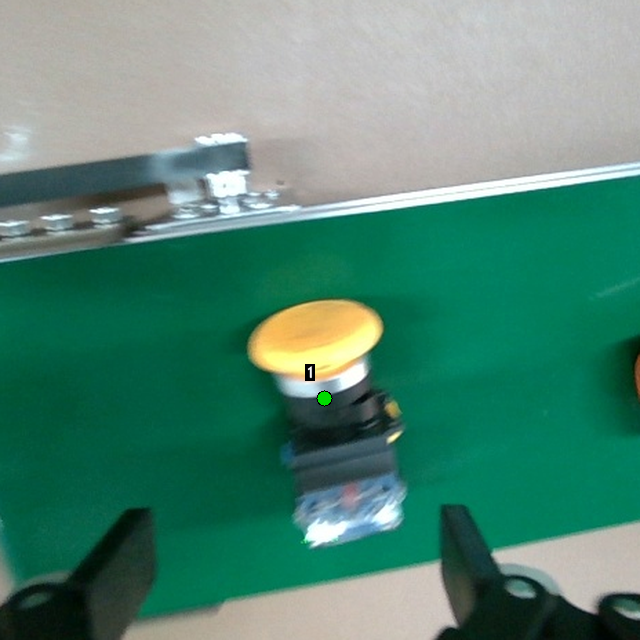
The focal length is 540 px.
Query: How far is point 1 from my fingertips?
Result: 3.9 centimetres
